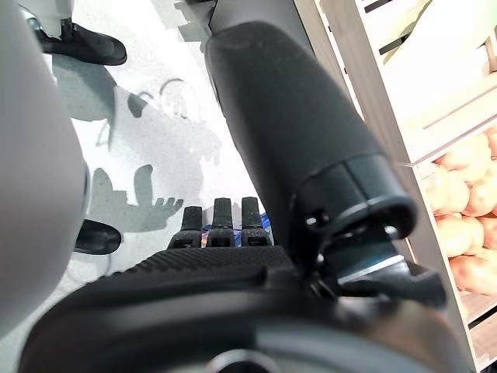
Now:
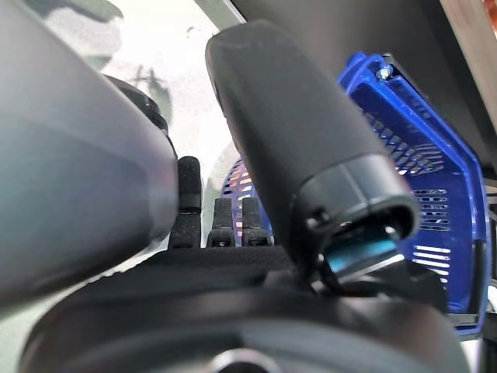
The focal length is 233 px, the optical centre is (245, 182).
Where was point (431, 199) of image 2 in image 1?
hidden
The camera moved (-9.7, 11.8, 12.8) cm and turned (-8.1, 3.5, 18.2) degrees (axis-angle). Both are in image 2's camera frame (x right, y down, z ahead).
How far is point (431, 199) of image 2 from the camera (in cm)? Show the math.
Same point in image 1: hidden, so can't triangulate
Estimated depth ≈ 47.5 cm
